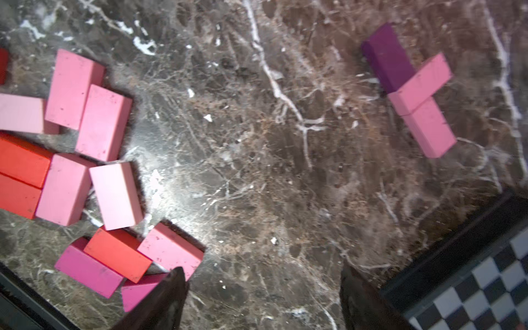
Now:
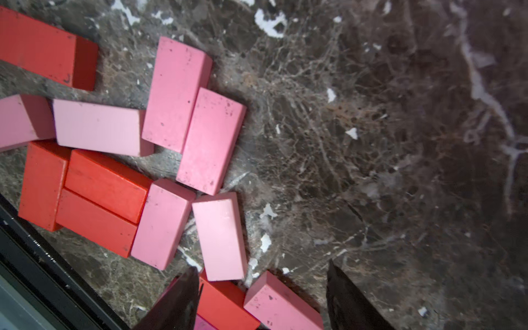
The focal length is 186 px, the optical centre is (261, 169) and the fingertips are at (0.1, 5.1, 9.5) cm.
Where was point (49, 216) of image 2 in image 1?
out of view
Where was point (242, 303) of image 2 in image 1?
[137, 246]
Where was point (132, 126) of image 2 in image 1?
[35, 110]
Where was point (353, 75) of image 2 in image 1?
[203, 81]
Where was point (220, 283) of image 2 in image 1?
[117, 231]
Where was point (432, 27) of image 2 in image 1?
[246, 55]
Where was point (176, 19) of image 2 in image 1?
[75, 37]
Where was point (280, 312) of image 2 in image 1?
[167, 250]
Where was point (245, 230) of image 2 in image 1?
[139, 191]
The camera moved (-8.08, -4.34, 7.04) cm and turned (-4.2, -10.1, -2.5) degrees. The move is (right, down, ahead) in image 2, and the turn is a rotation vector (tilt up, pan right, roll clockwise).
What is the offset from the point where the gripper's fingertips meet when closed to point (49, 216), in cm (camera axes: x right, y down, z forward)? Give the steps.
Same point in image 1: out of view, so can't triangulate
Estimated depth: about 14.1 cm
Right of the camera: about -16.2 cm
Down from the camera: about 3.4 cm
Offset = (right, down, depth) - fingertips = (-16.2, 3.4, 14.1) - (0.1, 5.1, 9.5) = (-16.3, -1.7, 4.6) cm
Would closing now pinch that exact spot? no
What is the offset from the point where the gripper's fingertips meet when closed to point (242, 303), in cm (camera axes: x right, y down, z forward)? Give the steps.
Same point in image 1: (137, 246)
Lens distortion: small
Corrected for the turn = (137, 246) rotated by (4.2, 10.1, 2.5) degrees = (180, 220)
Parallax in y = 220 - 303 = -83 px
Pixels from centre = 220 - 169 = 51 px
Depth = (focal length * move down - pixels from centre * move ahead) / parallax = (186 * (-4.34) - 51 * 7.04) / (-83) = (-807.24 - 359.04) / (-83) = -1166.28 / (-83) = 14.1 cm
Right of the camera: about -1.4 cm
Down from the camera: about 9.5 cm
Offset = (right, down, depth) - fingertips = (-1.4, 9.5, 14.1) - (0.1, 5.1, 9.5) = (-1.5, 4.4, 4.6) cm
Would closing now pinch that exact spot? no
